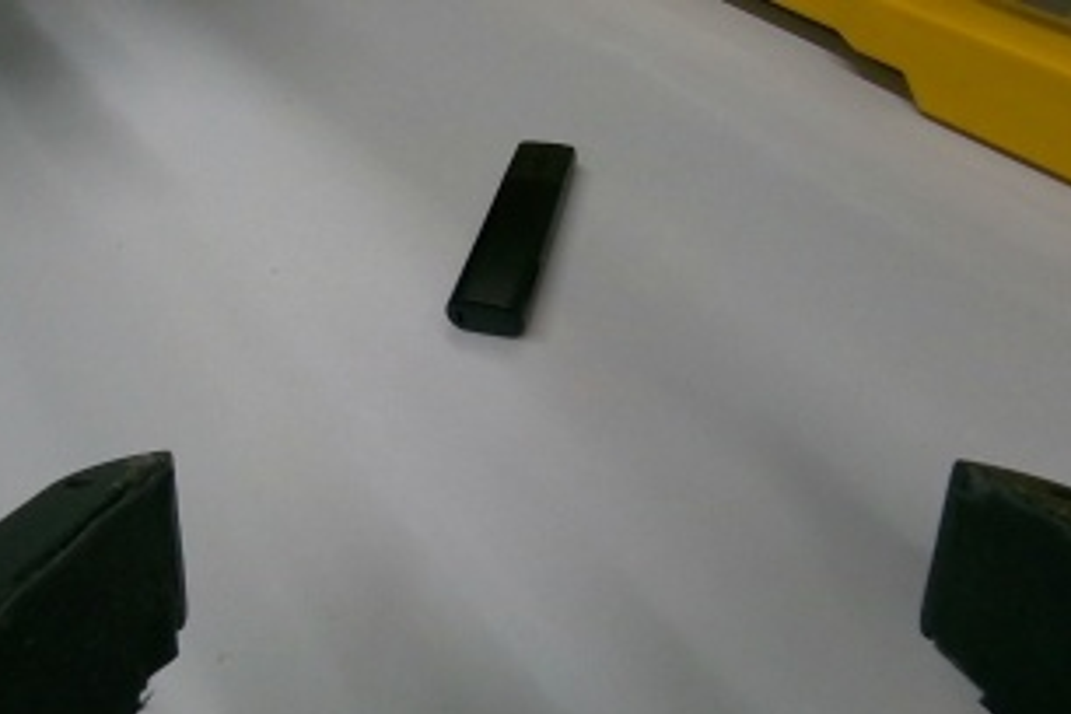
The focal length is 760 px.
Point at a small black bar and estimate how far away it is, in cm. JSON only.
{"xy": [488, 306], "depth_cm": 17.3}
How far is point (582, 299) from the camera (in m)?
0.182
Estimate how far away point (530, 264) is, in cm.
17.9
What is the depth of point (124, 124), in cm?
24.4
